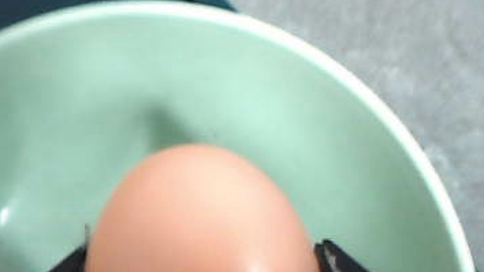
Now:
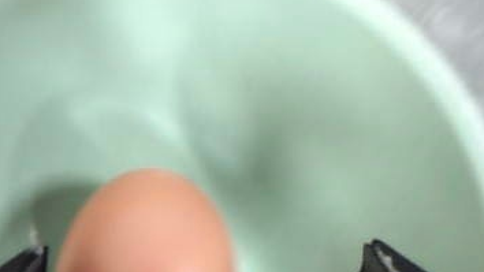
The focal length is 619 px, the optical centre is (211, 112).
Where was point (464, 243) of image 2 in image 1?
[424, 265]
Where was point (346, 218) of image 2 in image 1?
hidden
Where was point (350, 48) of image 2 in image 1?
[305, 94]
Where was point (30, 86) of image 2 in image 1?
[15, 149]
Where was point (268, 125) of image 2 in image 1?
hidden
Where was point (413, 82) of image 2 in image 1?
[363, 119]
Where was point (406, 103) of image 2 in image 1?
[360, 139]
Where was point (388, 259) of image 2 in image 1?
on the gripper
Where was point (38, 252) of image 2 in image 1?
on the gripper
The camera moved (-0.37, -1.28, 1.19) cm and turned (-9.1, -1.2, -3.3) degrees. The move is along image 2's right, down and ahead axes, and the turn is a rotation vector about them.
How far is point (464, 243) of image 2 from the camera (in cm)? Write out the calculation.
In image 1: (424, 265)
Lens distortion: small
Corrected for the turn = (424, 265) rotated by (9.1, 1.2, 3.3) degrees = (426, 177)
Parallax in y = 177 - 243 = -66 px
Pixels from centre = 177 - 112 = 65 px
Depth = (focal length * move down - pixels from centre * move ahead) / parallax = (619 * (-1.28) - 65 * 1.19) / (-66) = (-792.32 - 77.35) / (-66) = -869.67 / (-66) = 13.2 cm
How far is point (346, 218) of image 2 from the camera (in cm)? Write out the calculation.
In image 1: hidden, so can't triangulate
Depth by eye: about 15.6 cm
